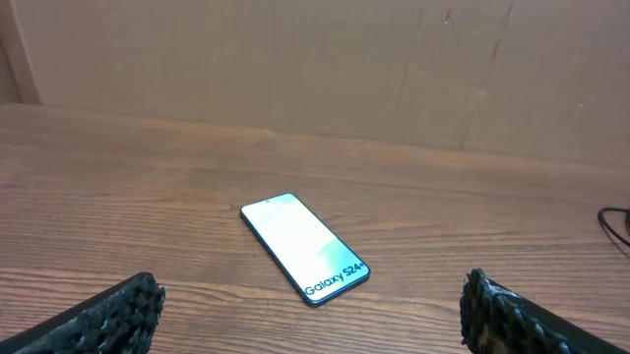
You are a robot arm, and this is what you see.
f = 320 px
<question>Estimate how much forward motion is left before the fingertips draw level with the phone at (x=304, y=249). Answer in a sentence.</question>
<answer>The gripper's remaining advance to be level with the phone at (x=304, y=249) is 0.196 m.</answer>
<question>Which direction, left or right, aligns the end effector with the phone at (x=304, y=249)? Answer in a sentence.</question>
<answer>With respect to the fingers, the phone at (x=304, y=249) is located on the left.</answer>
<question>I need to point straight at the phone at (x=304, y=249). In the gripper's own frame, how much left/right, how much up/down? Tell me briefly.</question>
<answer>You'd move 0.012 m to the left and 0.142 m down.</answer>
